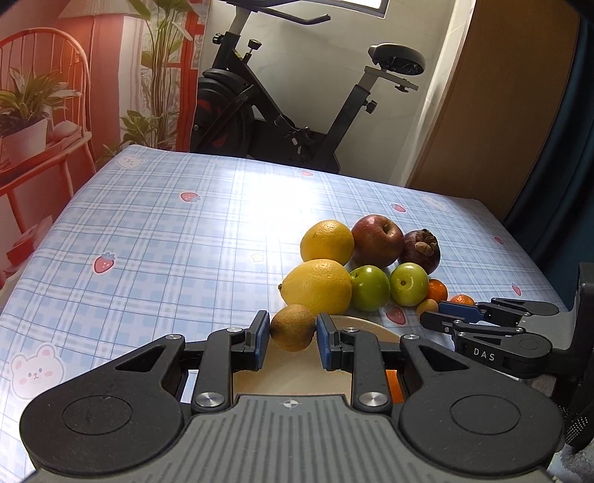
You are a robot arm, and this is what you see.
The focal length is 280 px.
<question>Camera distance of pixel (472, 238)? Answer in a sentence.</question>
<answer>Relative to the camera, pixel (472, 238) sits at a depth of 453mm.</answer>
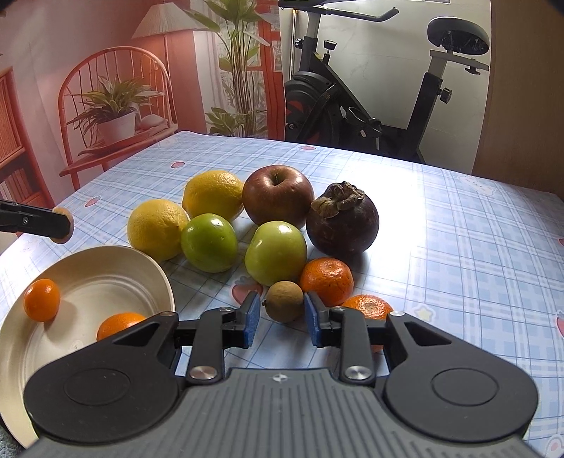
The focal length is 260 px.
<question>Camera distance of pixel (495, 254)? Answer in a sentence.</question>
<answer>Relative to the camera, pixel (495, 254) sits at a depth of 197mm.</answer>
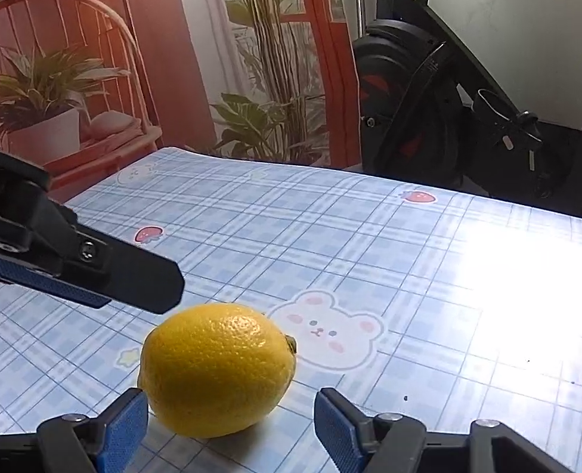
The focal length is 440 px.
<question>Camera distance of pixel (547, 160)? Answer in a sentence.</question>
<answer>Relative to the camera, pixel (547, 160) sits at a depth of 806mm.</answer>
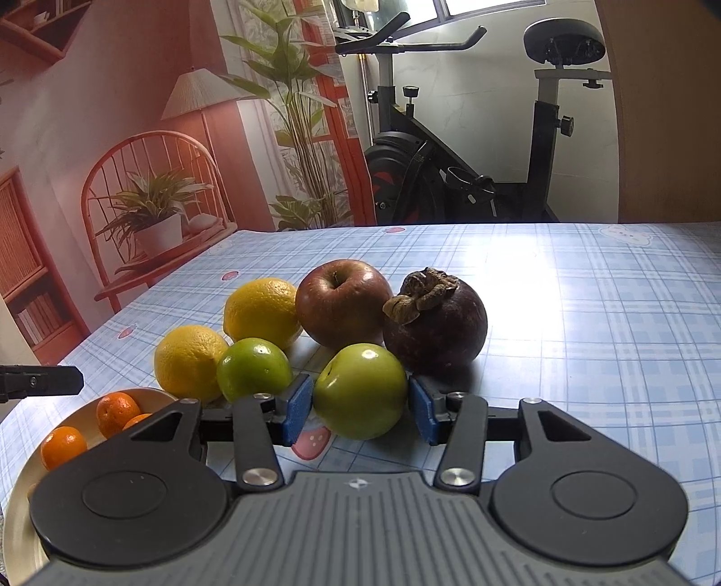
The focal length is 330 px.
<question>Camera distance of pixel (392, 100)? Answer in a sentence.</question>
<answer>Relative to the camera, pixel (392, 100) sits at a depth of 1026mm.</answer>
